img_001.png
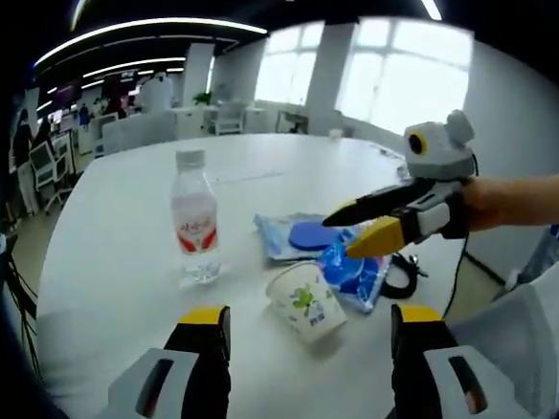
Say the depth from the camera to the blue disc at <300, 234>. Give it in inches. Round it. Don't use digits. fourteen inches
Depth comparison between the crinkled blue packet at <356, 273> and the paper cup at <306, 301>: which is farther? the crinkled blue packet
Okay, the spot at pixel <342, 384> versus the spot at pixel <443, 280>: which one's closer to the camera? the spot at pixel <342, 384>
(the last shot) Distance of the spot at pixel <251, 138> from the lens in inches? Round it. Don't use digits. forty-two inches
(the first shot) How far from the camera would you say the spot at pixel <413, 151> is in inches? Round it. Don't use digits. seven inches
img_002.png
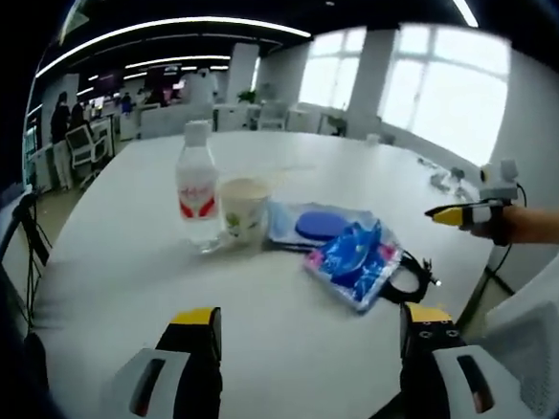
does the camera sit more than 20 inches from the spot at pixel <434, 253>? no
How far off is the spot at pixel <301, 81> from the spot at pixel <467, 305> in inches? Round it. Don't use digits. one hundred ninety-one inches
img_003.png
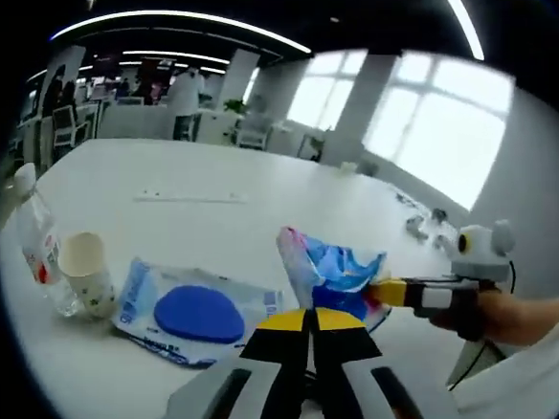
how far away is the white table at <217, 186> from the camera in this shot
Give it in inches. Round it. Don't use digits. twenty-two inches
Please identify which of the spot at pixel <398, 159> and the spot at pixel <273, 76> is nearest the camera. the spot at pixel <398, 159>
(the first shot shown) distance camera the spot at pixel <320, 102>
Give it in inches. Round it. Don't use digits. one hundred eleven inches
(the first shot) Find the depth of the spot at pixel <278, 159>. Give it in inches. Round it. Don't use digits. thirty-one inches
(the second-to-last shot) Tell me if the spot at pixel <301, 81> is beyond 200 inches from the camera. no
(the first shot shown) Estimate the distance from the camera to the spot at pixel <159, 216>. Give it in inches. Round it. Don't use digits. fifteen inches
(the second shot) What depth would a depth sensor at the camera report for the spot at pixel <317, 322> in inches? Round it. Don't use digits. eight inches
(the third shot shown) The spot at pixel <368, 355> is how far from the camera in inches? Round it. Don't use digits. two inches
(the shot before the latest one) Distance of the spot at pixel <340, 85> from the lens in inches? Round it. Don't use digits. one hundred twenty inches
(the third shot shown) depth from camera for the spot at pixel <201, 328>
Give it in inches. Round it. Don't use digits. seven inches
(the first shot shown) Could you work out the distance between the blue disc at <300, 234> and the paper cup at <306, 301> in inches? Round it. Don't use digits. seven inches
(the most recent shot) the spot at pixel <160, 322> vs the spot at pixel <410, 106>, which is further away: the spot at pixel <410, 106>
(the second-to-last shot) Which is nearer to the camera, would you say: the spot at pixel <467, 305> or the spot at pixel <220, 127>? the spot at pixel <467, 305>
